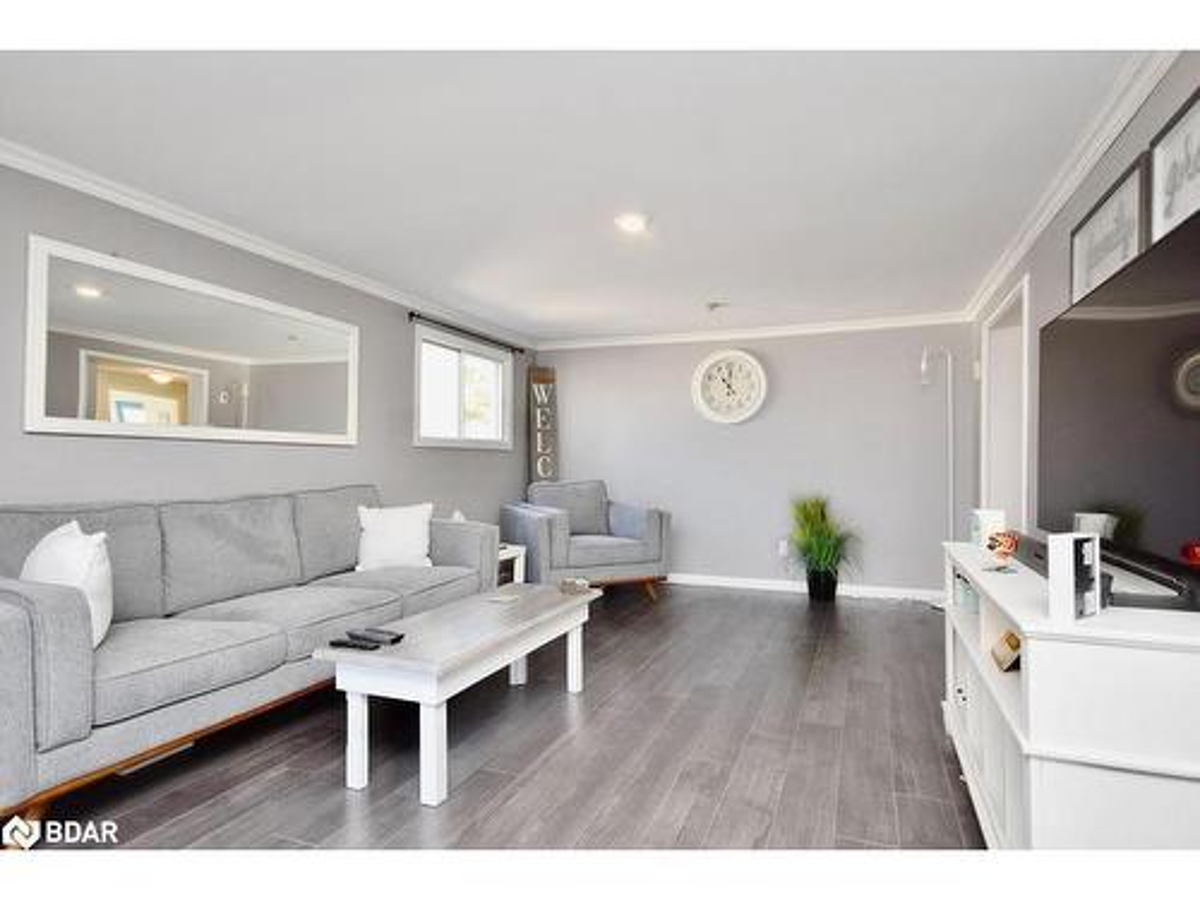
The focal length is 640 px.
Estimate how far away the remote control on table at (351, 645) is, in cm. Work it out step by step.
Opposite edges: (329, 642), (380, 647)
Physical span ≈ 16.9 cm
Apparent span = √((380 − 329)² + (647 − 642)²) = 51 px
Distance = focal length × physical span ÷ apparent span = 640 × 16.9 ÷ 51 = 212.1 cm
